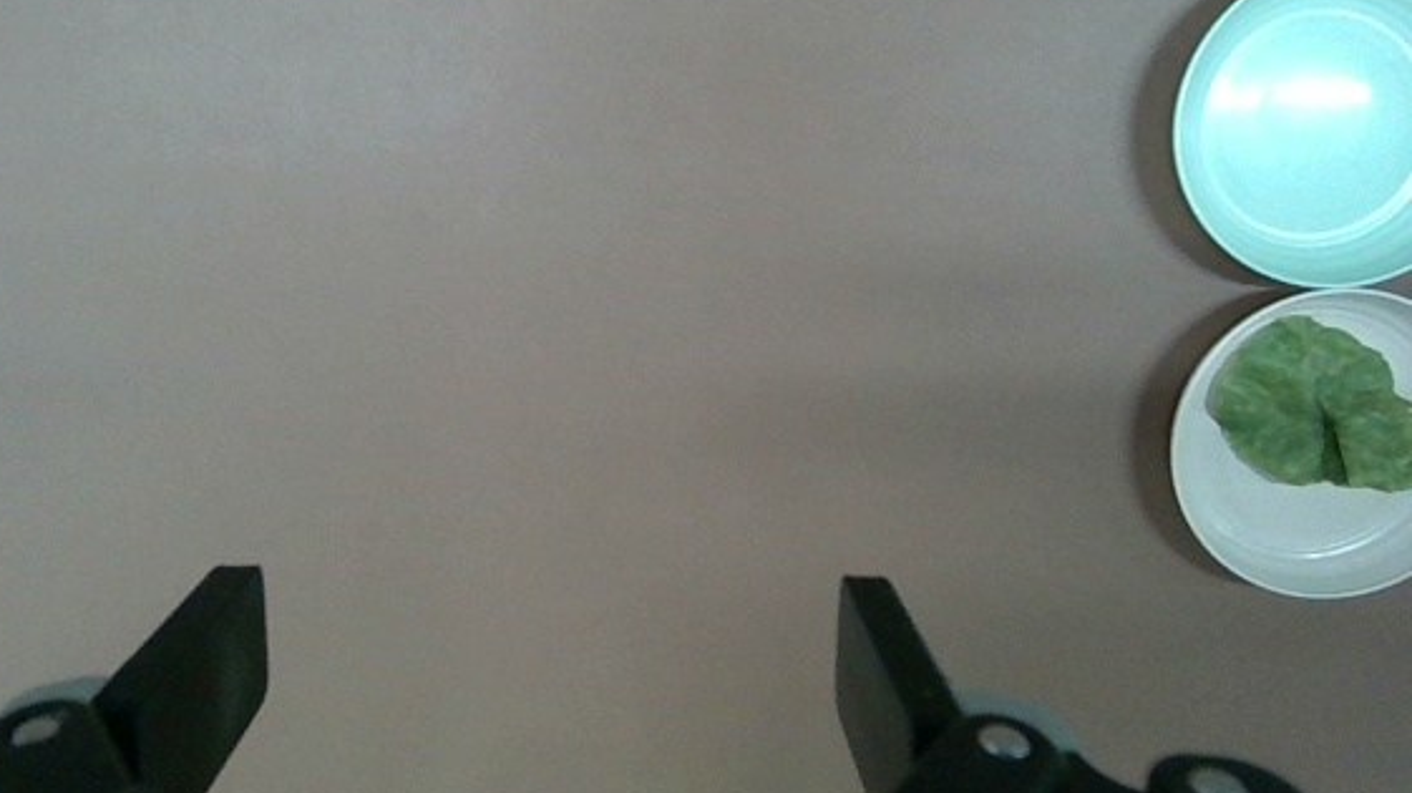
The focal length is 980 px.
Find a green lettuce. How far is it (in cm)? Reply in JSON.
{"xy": [1307, 406], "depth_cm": 60.3}
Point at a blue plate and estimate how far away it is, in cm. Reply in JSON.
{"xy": [1292, 132], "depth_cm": 59.4}
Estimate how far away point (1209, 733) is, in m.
0.64
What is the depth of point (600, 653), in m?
0.65
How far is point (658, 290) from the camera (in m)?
0.62
